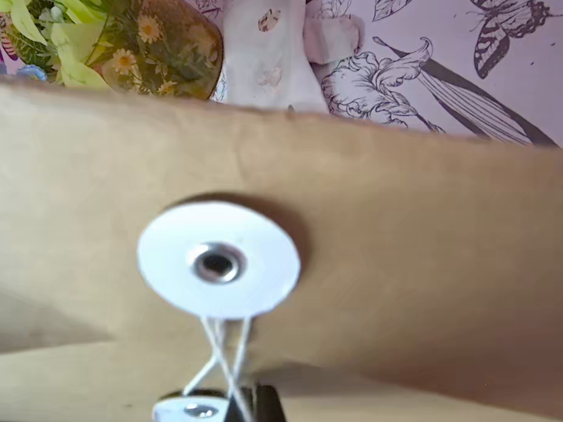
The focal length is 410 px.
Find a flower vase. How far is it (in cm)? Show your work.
Pixel: (155, 54)
Opposite edges: (107, 17), (223, 45)
Span in pixels = sqrt((223 - 107)^2 + (45 - 17)^2) = 119 px
Actual span: about 14.9 cm
Depth = focal length * actual span / span in pixels = 410 * 14.9 / 119 = 51.3 cm
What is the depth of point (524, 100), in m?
0.300
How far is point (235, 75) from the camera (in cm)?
50.8
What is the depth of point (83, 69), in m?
0.344
